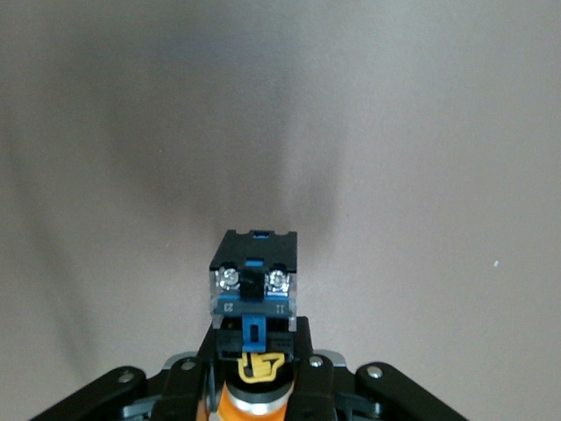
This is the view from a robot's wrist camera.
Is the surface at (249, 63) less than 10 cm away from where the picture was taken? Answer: No
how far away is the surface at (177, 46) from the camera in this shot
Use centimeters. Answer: 19.6 cm
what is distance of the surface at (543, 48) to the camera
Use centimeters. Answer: 21.0 cm
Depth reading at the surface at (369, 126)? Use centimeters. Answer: 20.6 cm
